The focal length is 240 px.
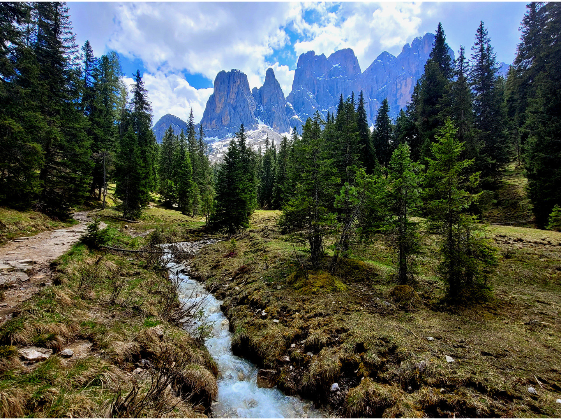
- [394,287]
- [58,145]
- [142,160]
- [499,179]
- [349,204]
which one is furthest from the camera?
[142,160]

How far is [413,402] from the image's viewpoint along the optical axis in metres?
4.48

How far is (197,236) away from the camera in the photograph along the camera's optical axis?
24.9 metres

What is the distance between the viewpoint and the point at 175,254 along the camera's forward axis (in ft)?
45.8

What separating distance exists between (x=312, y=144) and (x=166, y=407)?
11046 millimetres

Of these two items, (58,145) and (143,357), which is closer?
(143,357)

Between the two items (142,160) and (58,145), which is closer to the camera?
(58,145)

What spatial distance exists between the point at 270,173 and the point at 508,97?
4381 cm

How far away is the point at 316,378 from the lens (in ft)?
18.2

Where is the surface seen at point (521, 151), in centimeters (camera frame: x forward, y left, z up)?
(3179, -3316, 801)

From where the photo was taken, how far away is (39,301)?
5651 mm

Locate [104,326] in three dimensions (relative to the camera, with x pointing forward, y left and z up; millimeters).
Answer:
(5865, 4203, -2814)

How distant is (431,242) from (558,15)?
818 inches

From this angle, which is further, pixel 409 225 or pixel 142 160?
pixel 142 160

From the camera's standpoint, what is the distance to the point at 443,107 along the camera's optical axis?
2420 centimetres

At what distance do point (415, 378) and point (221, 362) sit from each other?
16.3 feet

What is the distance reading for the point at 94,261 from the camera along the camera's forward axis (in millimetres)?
10152

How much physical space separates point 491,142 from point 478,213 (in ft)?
38.5

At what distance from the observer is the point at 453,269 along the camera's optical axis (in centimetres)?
809

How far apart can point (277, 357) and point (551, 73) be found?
2877 centimetres

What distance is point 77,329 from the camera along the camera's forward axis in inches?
215

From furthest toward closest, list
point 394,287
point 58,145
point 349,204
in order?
point 58,145 > point 349,204 > point 394,287

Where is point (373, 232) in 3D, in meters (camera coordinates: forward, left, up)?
(10.75, -4.27, -1.03)
